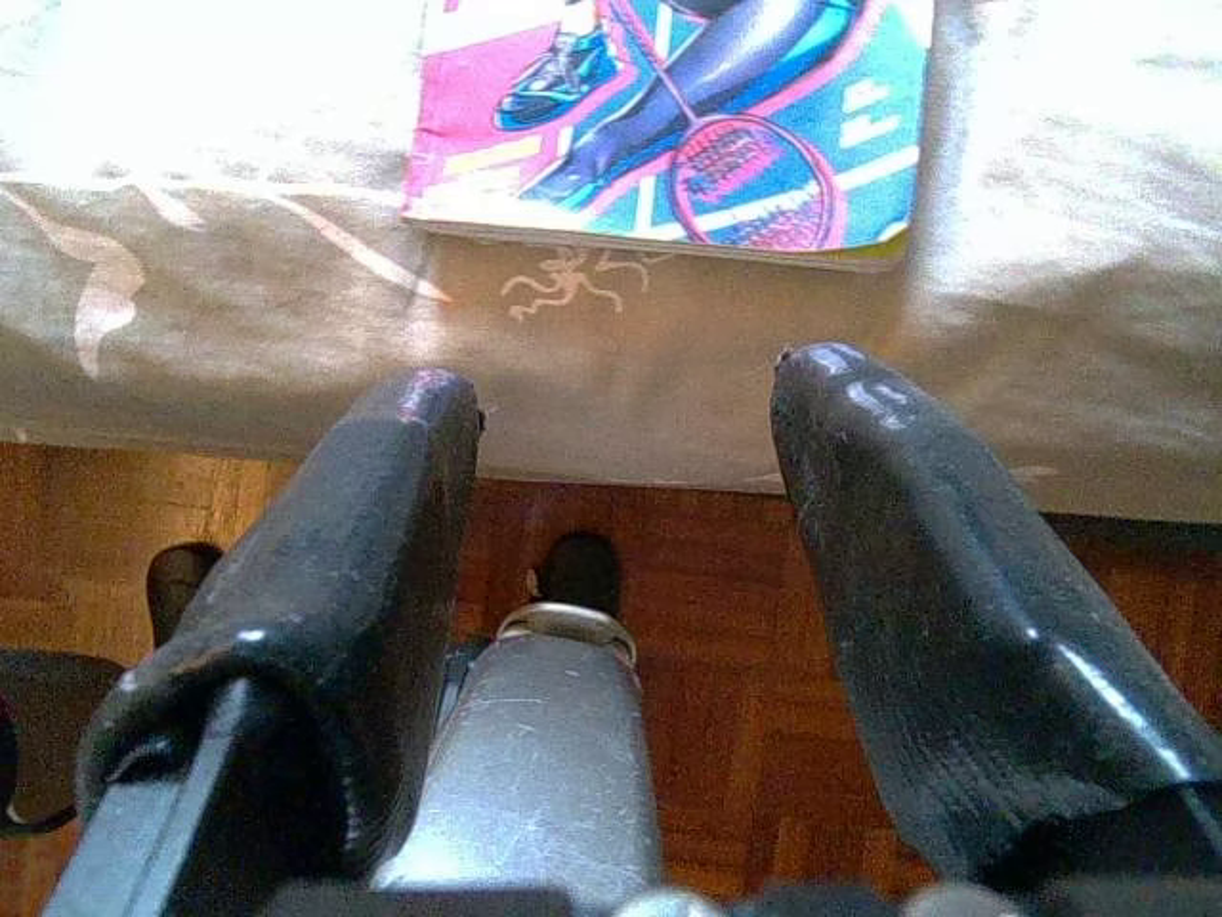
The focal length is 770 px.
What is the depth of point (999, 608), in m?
0.06
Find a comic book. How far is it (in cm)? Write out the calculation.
Pixel: (736, 128)
Edge pixels: (420, 94), (919, 137)
Span in pixels = √((919 − 420)² + (137 − 94)²) = 501 px
Actual span ≈ 15.3 cm
Depth = focal length × actual span / span in pixels = 770 × 15.3 / 501 = 23.5 cm
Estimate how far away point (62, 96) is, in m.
0.25
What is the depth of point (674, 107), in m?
0.23
